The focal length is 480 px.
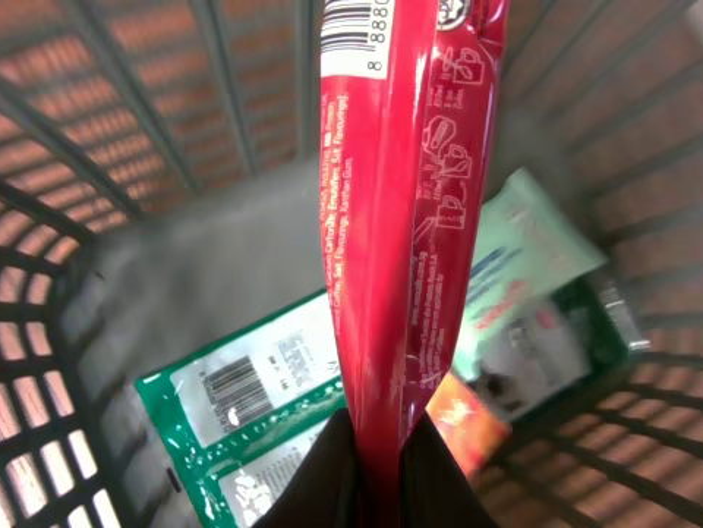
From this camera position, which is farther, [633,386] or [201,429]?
[633,386]

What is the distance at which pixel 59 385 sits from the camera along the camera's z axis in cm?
26.7

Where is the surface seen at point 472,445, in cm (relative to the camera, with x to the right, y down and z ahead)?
(7.0, 10.5, 27.1)

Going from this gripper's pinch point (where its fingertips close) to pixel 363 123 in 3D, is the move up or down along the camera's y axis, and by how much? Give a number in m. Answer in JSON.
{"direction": "up", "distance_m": 0.056}

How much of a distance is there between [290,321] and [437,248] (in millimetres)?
234

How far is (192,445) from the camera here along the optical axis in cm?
28.4

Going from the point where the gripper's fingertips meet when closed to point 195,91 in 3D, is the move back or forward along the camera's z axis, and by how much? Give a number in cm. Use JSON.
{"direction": "forward", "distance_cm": 10.8}

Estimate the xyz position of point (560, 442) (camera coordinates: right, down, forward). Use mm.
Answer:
(130, 111, 289)

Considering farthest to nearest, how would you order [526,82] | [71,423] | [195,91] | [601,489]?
[526,82] > [71,423] > [601,489] > [195,91]

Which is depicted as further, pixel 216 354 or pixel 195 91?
pixel 216 354

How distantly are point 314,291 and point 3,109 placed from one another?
0.186 meters

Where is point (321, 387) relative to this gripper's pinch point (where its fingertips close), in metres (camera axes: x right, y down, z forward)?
(-0.022, 0.042, 0.199)

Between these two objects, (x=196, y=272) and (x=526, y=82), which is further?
(x=526, y=82)

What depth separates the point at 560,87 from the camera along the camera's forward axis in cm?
31.6

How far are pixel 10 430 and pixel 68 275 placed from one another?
98mm

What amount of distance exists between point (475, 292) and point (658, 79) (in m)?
0.158

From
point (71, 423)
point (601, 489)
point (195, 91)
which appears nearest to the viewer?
point (195, 91)

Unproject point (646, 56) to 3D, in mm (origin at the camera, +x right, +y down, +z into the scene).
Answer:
(165, -116, 256)

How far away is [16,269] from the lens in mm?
251

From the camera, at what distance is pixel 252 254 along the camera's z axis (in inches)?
12.26

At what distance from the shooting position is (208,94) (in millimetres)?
209

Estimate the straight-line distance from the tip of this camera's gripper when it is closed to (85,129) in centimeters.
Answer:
17.4

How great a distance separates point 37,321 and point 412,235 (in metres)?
0.270

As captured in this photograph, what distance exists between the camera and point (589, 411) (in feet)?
0.998

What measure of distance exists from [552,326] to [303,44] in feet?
0.785

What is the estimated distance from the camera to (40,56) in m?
0.154

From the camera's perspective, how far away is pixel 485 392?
12.02 inches
